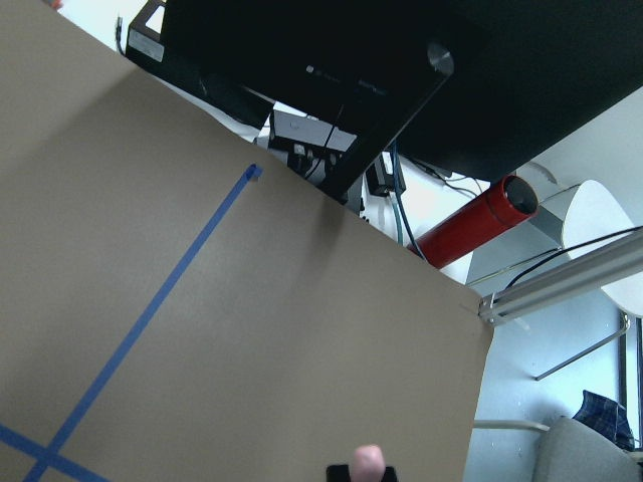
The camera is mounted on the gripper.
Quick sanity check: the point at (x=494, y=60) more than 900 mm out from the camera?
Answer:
No
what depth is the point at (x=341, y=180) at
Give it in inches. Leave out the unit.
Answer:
24.2
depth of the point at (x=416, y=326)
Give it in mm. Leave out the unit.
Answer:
596
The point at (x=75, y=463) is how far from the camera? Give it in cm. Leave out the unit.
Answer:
39.1
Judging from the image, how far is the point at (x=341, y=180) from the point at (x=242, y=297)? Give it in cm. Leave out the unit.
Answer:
20.8
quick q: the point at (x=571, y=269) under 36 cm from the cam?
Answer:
No
